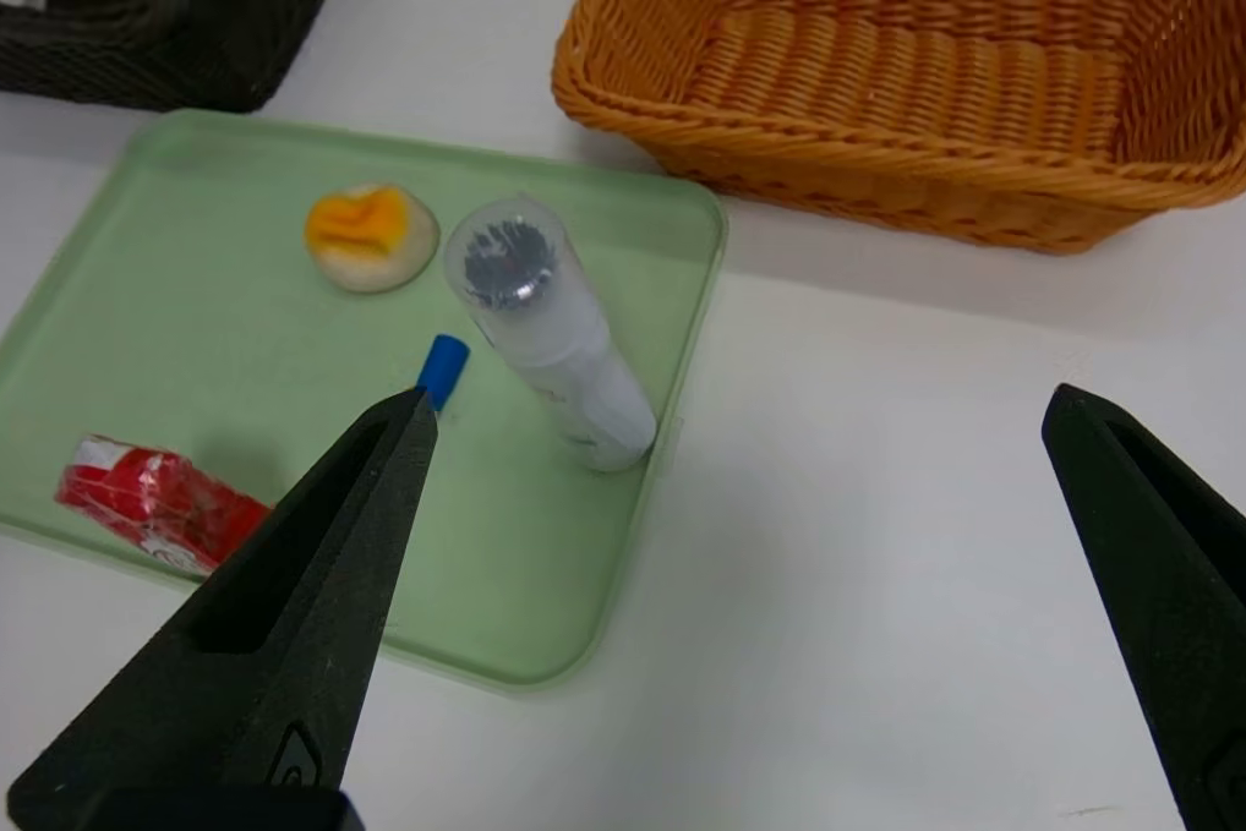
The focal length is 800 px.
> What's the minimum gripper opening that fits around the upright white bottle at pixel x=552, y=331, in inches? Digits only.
1.5
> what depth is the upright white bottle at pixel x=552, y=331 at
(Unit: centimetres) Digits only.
25.3
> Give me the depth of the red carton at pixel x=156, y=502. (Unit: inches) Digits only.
11.6
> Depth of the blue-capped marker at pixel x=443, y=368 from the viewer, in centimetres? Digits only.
39.1
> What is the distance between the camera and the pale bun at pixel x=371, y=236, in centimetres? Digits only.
40.3
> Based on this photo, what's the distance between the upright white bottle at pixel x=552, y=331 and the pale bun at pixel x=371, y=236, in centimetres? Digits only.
20.1
